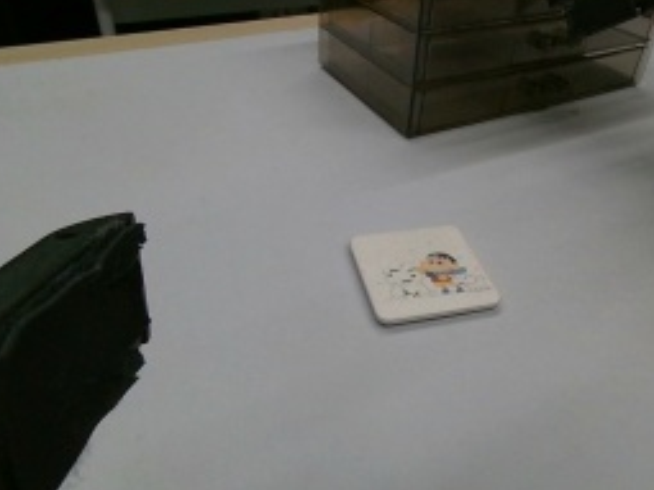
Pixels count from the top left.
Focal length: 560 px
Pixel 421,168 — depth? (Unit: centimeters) 33.5 cm
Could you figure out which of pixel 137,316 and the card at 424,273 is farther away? the card at 424,273
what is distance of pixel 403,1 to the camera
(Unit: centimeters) 32.3 cm
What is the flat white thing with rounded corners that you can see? It looks like a square coaster with a cartoon character printed on it.
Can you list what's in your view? A cartoon coaster, a translucent drawer unit, a white tabletop and a black gripper finger.
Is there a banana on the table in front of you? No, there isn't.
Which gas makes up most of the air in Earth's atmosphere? Nitrogen
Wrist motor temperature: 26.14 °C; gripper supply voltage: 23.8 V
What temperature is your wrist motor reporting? 26.14 °C
